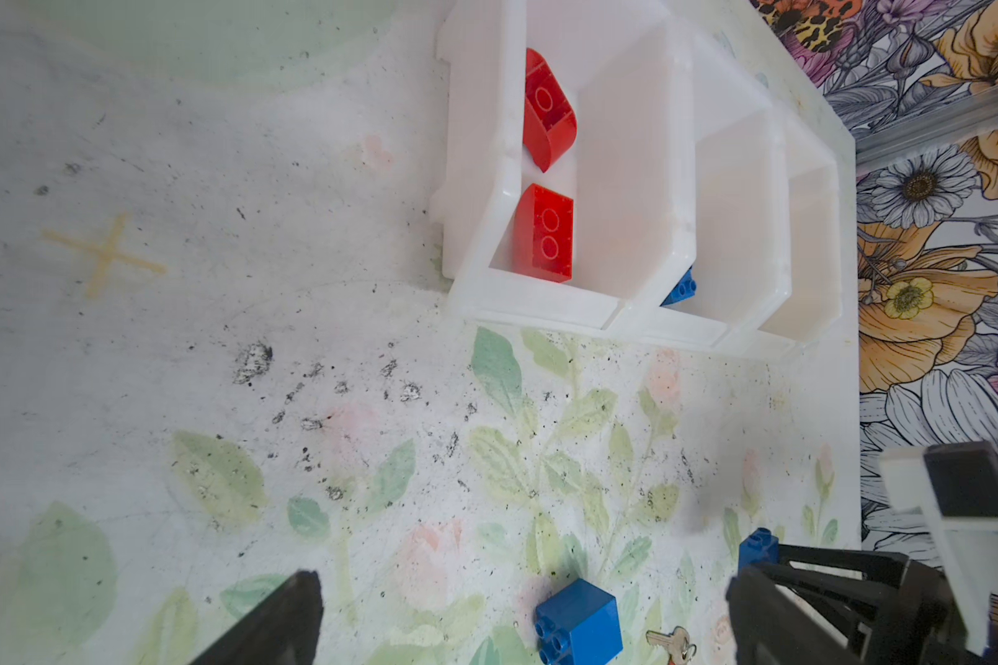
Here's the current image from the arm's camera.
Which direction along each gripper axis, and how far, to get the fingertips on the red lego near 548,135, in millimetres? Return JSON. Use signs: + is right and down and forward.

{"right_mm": 12, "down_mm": -88, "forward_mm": 218}

